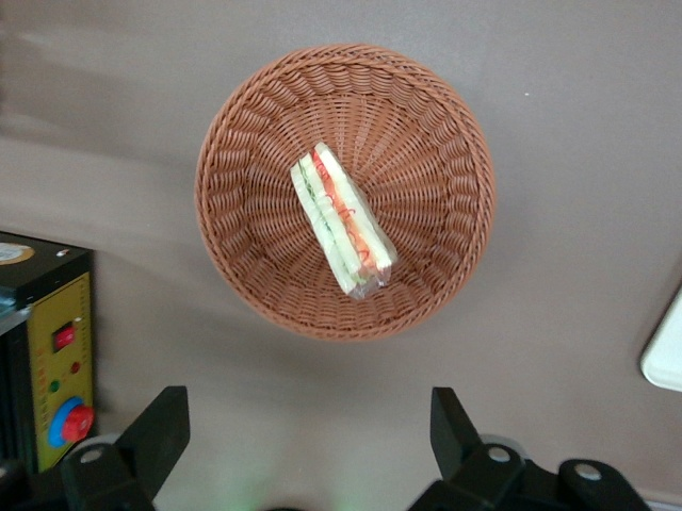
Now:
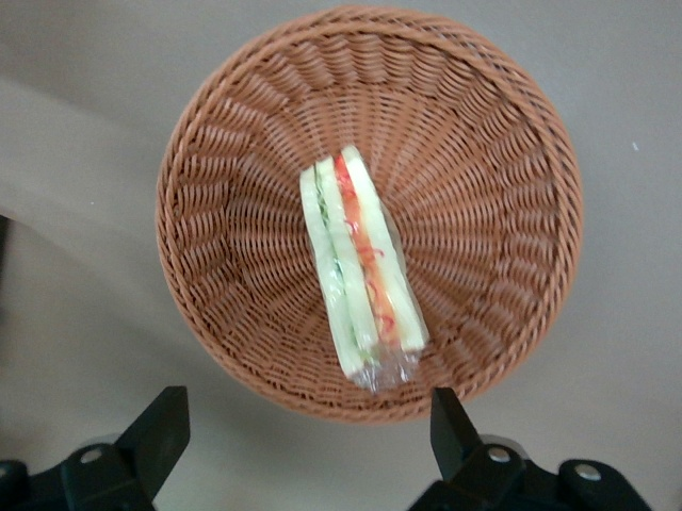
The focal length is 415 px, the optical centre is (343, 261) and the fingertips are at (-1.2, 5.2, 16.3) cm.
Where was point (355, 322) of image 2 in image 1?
[345, 258]
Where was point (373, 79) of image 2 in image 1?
[325, 91]
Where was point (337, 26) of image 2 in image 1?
[291, 65]
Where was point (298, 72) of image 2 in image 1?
[273, 100]
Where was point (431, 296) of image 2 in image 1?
[404, 236]
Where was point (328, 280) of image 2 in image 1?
[323, 237]
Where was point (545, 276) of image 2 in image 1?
[476, 202]
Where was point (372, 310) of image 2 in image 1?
[354, 249]
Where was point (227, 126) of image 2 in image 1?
[232, 148]
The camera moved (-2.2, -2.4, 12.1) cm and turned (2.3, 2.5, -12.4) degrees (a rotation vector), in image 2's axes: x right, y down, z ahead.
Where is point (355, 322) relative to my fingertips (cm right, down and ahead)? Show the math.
In image 1: (345, 258)
Lens distortion: small
Without the rotation = (345, 258) rotated by (-2.3, -2.5, 12.4) degrees = (326, 273)
Shift in y = 273 - 322 = -49 px
Pixels from centre = 273 - 261 = 12 px
Depth = (focal length * move down - pixels from centre * move ahead) / shift = (415 * (-2.4) - 12 * 12.1) / (-49) = (-996 - 145.2) / (-49) = -1141.2 / (-49) = 23.3 cm
Right of the camera = (x - centre x) * depth / focal length = (355 - 343) * 23.3 / 415 = 0.7 cm
Down from the camera = (y - centre y) * depth / focal length = (322 - 261) * 23.3 / 415 = 3.4 cm
Offset = (right, down, depth) - fingertips = (0.7, 3.4, 23.3) - (-1.2, 5.2, 16.3) = (1.9, -1.8, 7.0) cm
If I closed now, would that point be between the fingertips? no
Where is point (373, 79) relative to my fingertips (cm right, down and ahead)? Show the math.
In image 1: (325, 91)
Lens distortion: small
Without the rotation = (325, 91) rotated by (-2.3, -2.5, 12.4) degrees = (342, 108)
Shift in x = 342 - 373 = -31 px
Pixels from centre = 342 - 343 = -1 px
Depth = (focal length * move right - pixels from centre * move ahead) / shift = (415 * (-2.2) - (-1) * 12.1) / (-31) = (-913 - (-12.1)) / (-31) = -900.9 / (-31) = 29.1 cm
Right of the camera = (x - centre x) * depth / focal length = (373 - 343) * 29.1 / 415 = 2.1 cm
Down from the camera = (y - centre y) * depth / focal length = (79 - 261) * 29.1 / 415 = -12.8 cm
Offset = (right, down, depth) - fingertips = (2.1, -12.8, 29.1) - (-1.2, 5.2, 16.3) = (3.3, -18.0, 12.8) cm
If I closed now, would that point be between the fingertips? no
